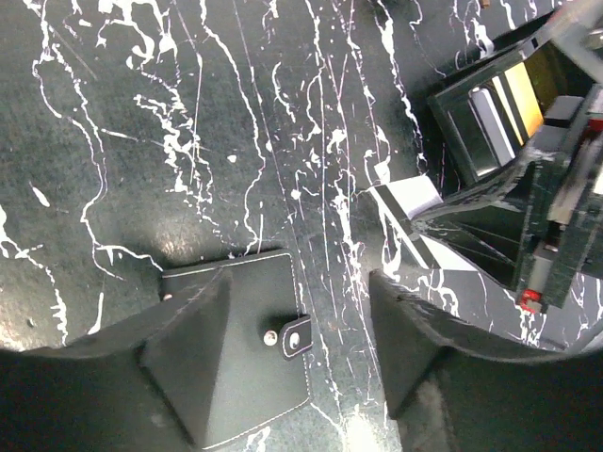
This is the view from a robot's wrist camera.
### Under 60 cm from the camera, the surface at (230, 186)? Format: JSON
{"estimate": true}

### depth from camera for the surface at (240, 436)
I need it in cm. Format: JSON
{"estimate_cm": 21.9}

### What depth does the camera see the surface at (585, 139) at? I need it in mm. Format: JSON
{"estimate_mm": 157}

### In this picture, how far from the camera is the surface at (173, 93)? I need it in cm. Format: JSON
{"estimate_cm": 21.1}

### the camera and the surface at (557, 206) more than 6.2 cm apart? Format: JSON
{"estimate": true}

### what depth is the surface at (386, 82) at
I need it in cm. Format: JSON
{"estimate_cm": 29.0}

